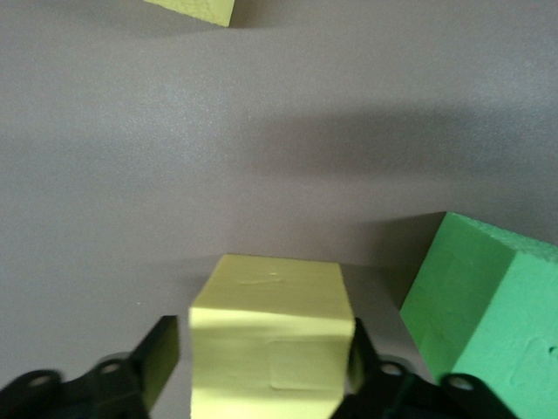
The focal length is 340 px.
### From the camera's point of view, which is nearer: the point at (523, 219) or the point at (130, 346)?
the point at (523, 219)

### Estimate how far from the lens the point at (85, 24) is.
about 16.3 centimetres

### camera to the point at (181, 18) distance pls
about 16.0 centimetres

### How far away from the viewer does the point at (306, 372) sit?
about 12.6 centimetres

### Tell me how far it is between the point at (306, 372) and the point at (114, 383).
about 6.5 centimetres

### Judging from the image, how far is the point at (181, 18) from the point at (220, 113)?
about 4.7 centimetres

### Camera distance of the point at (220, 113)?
about 16.9 centimetres

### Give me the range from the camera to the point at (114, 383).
about 10.1 centimetres

